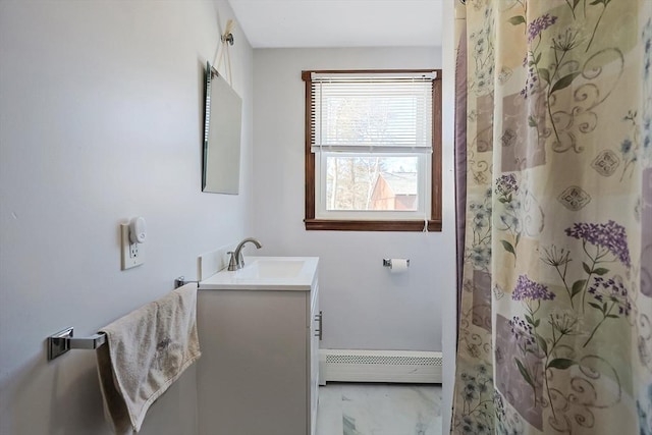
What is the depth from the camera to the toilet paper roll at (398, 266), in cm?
205.5
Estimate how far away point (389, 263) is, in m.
2.109
